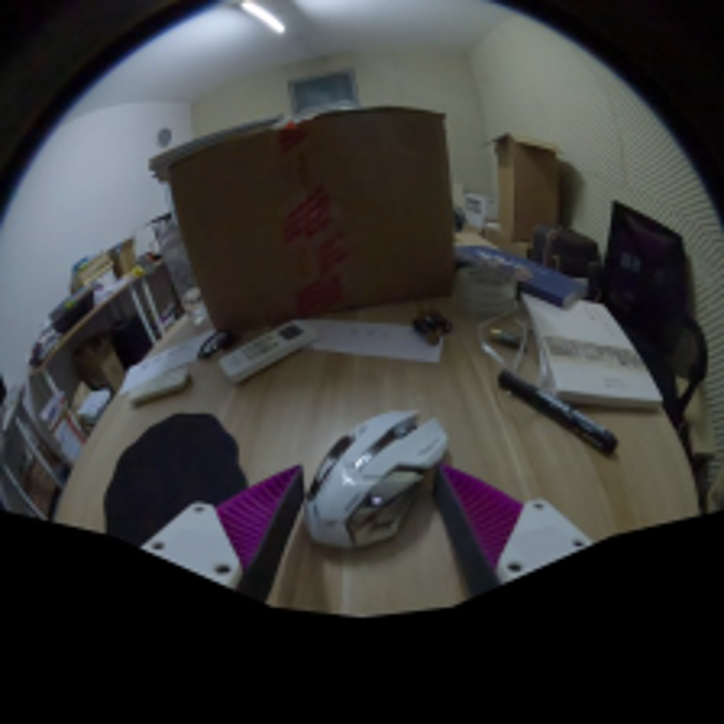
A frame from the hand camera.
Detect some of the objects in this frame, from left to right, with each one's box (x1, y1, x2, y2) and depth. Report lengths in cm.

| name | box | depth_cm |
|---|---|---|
| black mouse pad | [103, 414, 249, 546] | 23.4 |
| white paper sheet | [120, 333, 210, 394] | 42.3 |
| white remote control | [129, 368, 191, 407] | 33.2 |
| cardboard box | [168, 110, 452, 333] | 34.9 |
| white remote control | [220, 320, 317, 385] | 36.3 |
| white computer mouse | [304, 410, 446, 549] | 14.9 |
| white paper sheet | [307, 320, 443, 362] | 35.3 |
| blue book | [456, 246, 588, 307] | 39.1 |
| cardboard box | [482, 226, 530, 259] | 192.6 |
| cardboard box | [495, 133, 559, 246] | 131.1 |
| black marker pen | [498, 368, 617, 452] | 19.7 |

